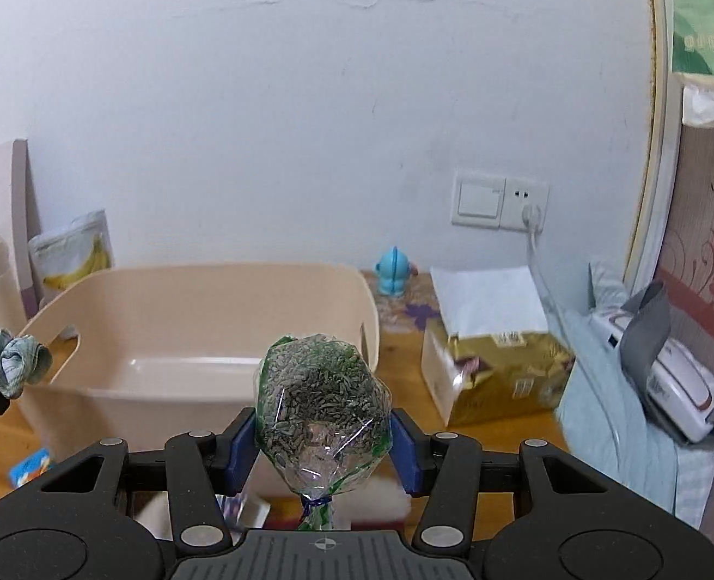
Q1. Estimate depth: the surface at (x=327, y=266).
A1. 385 millimeters

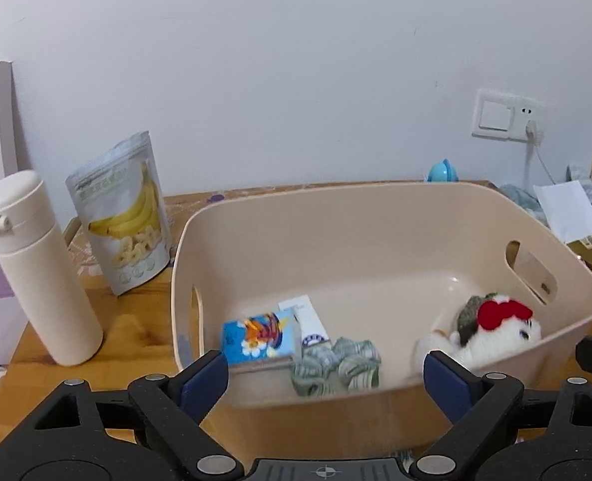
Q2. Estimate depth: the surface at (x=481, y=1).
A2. 463 millimeters

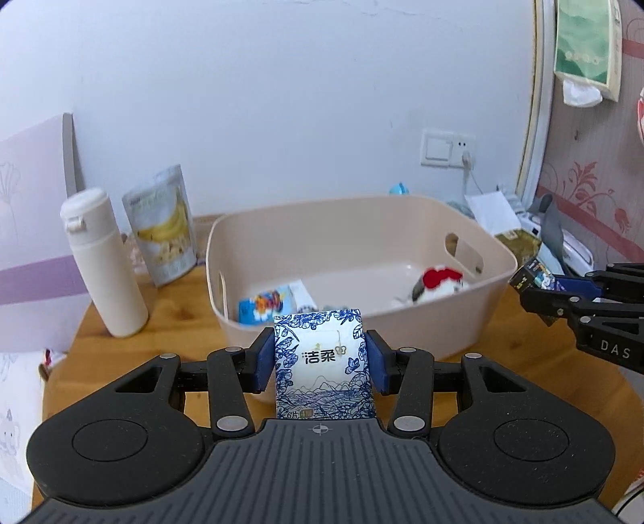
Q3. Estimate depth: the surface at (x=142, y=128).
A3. 465 millimeters

